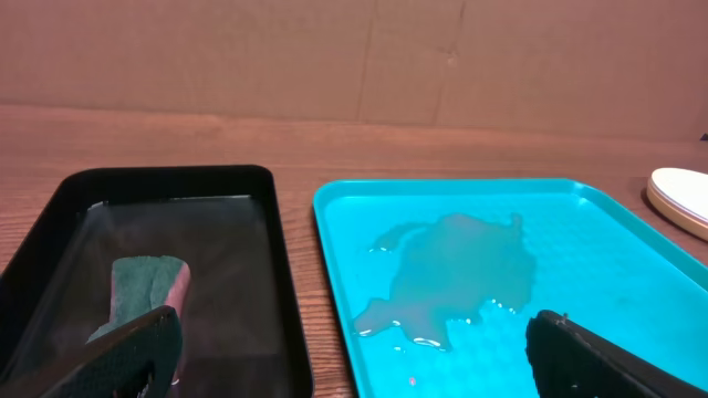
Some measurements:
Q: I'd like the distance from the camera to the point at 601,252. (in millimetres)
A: 409 mm
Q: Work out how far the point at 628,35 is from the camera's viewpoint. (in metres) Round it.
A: 0.64 m
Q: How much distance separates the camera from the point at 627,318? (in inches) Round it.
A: 13 in
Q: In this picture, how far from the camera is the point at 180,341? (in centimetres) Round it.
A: 10 cm
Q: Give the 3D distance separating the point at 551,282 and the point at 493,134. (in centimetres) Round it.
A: 39 cm
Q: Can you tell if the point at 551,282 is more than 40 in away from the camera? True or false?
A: false
